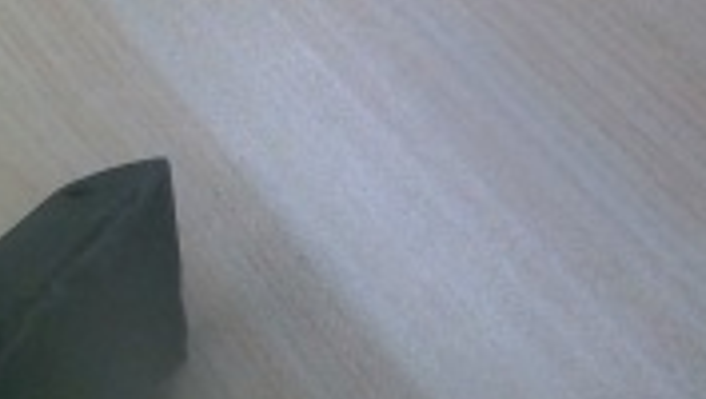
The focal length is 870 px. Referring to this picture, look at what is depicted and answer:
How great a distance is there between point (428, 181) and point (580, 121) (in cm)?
2.2

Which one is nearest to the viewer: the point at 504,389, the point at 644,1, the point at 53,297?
the point at 53,297

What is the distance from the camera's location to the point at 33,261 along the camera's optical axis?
0.234ft

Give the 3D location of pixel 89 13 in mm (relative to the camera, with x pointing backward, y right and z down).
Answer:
(-128, -37, -27)

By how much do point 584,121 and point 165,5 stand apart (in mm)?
62

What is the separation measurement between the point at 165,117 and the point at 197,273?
2.3 centimetres

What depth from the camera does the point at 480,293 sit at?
104mm

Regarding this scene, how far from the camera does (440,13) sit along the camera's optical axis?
0.402 ft

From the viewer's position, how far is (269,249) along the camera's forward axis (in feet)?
0.36

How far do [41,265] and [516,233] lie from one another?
57mm

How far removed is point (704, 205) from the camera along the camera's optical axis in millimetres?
106

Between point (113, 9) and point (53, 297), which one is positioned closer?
point (53, 297)

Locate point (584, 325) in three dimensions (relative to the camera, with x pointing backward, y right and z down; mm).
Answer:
(-101, 27, 15)

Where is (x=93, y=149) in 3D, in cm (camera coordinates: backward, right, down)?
(-11.8, -3.4, -0.7)

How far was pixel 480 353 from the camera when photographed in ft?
0.33

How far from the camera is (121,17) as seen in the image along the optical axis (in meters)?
0.13

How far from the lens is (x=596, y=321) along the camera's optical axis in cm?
10.1

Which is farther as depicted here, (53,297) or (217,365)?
(217,365)

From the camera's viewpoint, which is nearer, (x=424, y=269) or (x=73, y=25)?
(x=424, y=269)

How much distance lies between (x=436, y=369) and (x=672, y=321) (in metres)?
0.03

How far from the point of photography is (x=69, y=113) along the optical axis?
4.76 inches

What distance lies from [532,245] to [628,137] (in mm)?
20

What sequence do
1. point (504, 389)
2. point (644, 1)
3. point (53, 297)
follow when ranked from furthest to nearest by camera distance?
point (644, 1), point (504, 389), point (53, 297)
